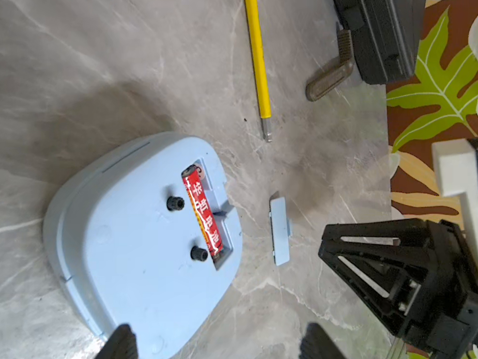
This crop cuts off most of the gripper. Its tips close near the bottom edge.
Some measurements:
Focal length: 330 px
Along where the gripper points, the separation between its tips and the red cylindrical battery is 8 centimeters.
